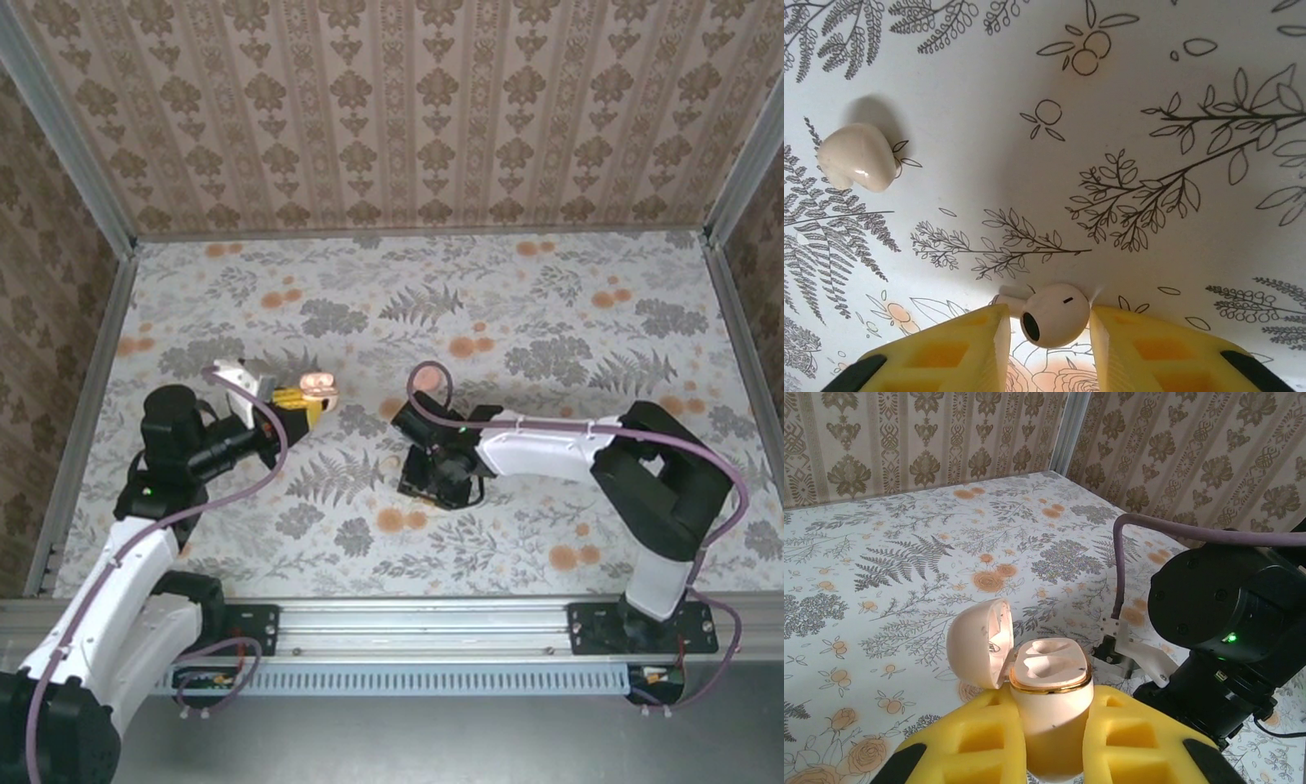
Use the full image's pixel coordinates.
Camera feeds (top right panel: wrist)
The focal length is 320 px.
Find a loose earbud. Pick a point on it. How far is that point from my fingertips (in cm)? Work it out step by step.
Where the fingertips would meet: at (1051, 317), depth: about 9.3 cm
Loose earbud: at (858, 158), depth: about 7.7 cm
Forward = object depth - fingertip depth = 7.7 - 9.3 = -1.6 cm
Right of the fingertips: about -4.7 cm
Down from the fingertips: about -4.5 cm
Straight-line distance = sqrt(forward^2 + right^2 + down^2) = sqrt((-1.6)^2 + (-4.7)^2 + (-4.5)^2) = 6.7 cm
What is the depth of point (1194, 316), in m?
0.080
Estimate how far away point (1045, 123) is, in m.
0.071
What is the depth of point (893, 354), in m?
0.064
